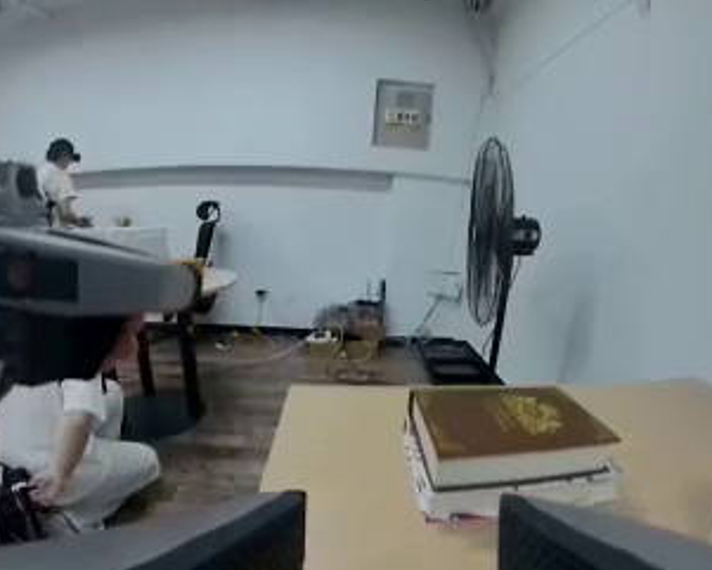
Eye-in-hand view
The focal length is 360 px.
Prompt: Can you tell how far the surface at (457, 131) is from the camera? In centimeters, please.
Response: The depth is 265.0 centimeters.

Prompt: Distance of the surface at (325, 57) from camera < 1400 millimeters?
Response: No

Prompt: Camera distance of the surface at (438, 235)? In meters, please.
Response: Its depth is about 2.829 meters.

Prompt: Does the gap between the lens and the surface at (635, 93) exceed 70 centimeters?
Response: Yes

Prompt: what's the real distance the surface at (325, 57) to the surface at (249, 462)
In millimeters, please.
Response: Approximately 2760 millimeters.

